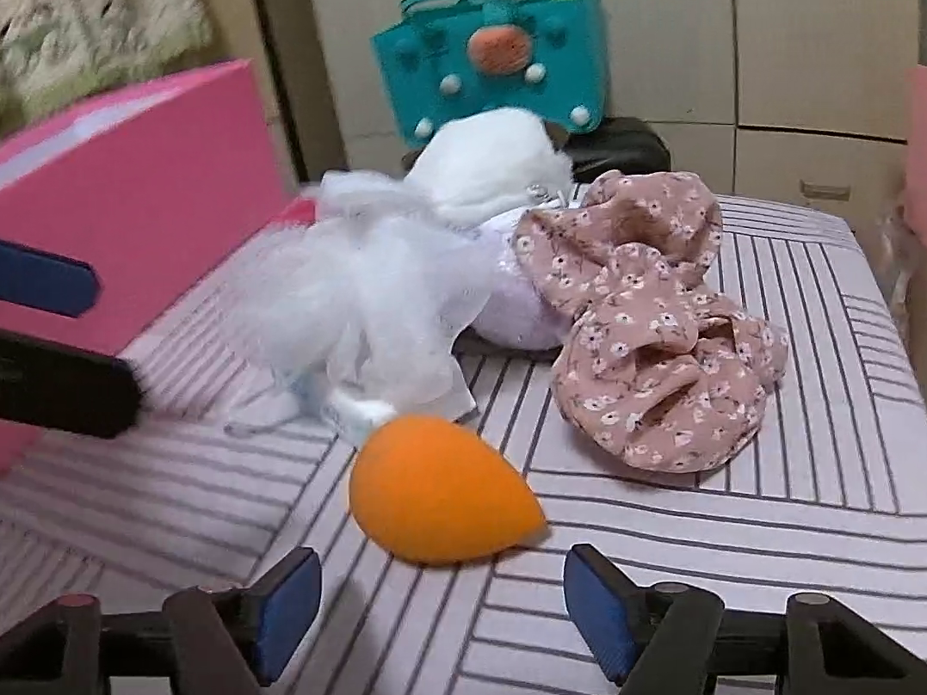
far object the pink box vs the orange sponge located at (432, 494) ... pink box
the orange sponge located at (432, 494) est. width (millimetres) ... 46
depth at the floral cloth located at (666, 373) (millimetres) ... 176
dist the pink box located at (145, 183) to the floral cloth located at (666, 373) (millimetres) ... 277
